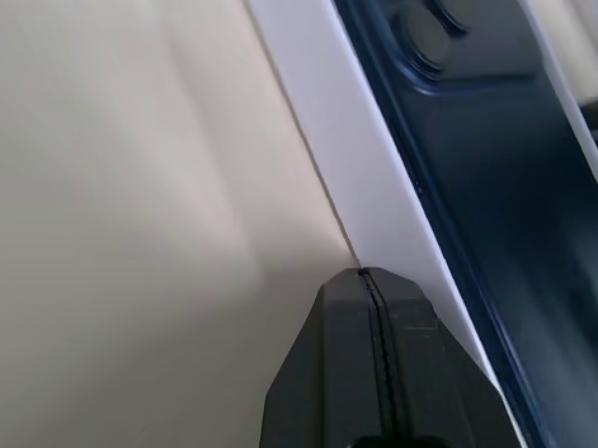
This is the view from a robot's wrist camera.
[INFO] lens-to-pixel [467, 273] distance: 91 mm
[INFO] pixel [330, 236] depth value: 104 mm
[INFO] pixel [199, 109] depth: 98 mm
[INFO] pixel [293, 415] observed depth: 61 mm
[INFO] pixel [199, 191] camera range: 96 mm
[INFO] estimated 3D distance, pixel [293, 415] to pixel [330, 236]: 48 mm
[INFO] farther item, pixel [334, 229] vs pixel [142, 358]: pixel [334, 229]
